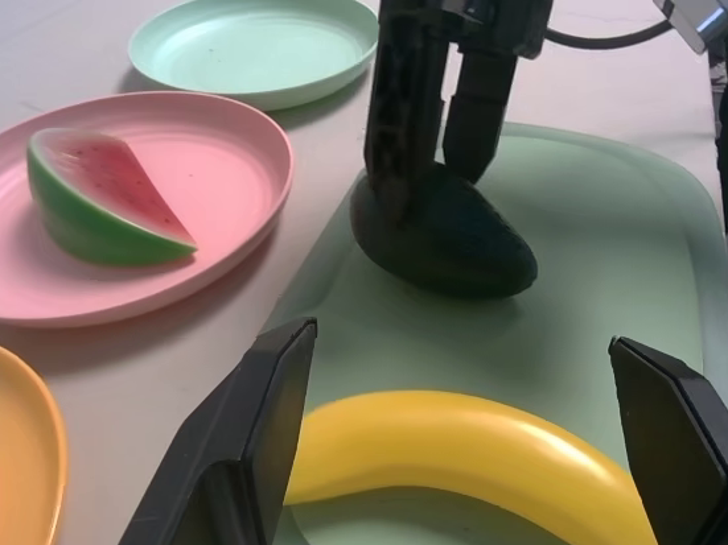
In a copy of this image mirrored top-to-bottom, is the watermelon to the left or right of the banana?
left

With the photo rotated by one half turn, is the banana to the right or left of the watermelon?
left

